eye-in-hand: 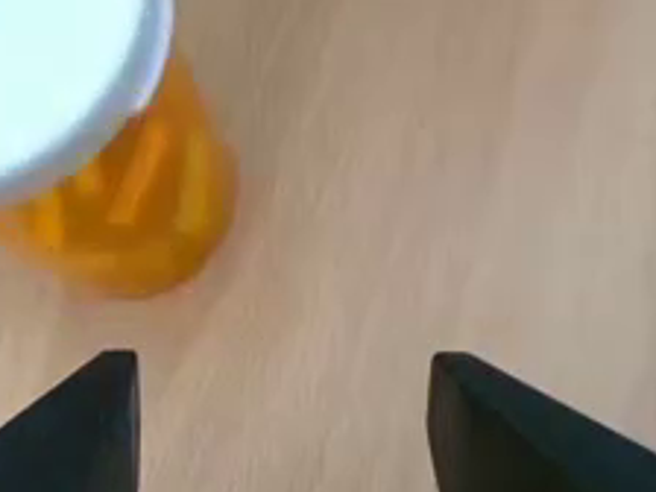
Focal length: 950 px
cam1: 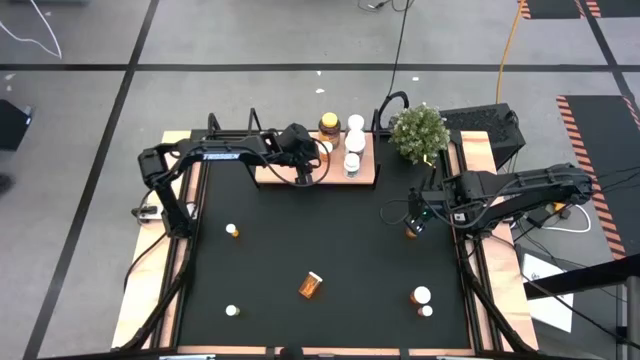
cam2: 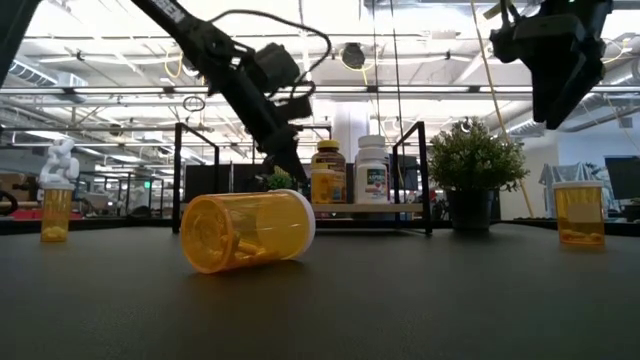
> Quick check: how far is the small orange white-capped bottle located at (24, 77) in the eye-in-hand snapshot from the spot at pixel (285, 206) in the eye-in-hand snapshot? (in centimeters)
6.6
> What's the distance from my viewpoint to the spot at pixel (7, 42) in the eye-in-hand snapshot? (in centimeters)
10.0
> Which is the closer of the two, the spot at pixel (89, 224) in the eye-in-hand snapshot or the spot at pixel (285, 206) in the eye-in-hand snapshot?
spot at pixel (89, 224) in the eye-in-hand snapshot
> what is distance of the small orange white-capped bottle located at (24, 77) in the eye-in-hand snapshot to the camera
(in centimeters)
9.9
